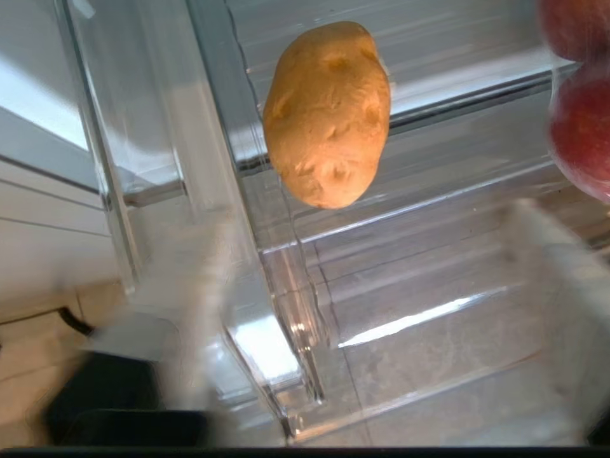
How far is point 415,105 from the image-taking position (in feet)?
0.90

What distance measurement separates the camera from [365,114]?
188mm

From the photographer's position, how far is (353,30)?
19.3cm

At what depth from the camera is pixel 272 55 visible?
9.64 inches

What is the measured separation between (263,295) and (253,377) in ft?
0.18

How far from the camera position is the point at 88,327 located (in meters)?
1.06

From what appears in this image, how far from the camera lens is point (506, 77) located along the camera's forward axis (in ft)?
0.90

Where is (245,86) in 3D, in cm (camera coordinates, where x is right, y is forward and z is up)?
(-3.4, 24.4, 8.4)

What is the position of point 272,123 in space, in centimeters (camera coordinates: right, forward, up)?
(-1.5, 19.8, 5.1)

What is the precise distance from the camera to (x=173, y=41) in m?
0.20

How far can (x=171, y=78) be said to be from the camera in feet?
0.64

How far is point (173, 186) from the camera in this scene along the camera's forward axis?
19.3cm

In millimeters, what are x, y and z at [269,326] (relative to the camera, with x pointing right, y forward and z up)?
(-16, 187, -44)
